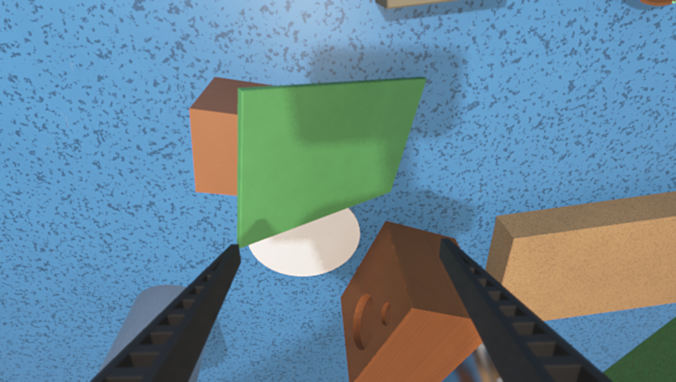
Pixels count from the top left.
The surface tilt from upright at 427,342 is 90 deg.
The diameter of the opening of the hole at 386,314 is 0.7 in.
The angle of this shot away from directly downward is 35 deg.
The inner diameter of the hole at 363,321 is 1.8 in.
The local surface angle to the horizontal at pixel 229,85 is 90 deg.
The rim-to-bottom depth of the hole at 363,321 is 0.3 in.
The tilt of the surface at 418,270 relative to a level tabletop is 90 deg.
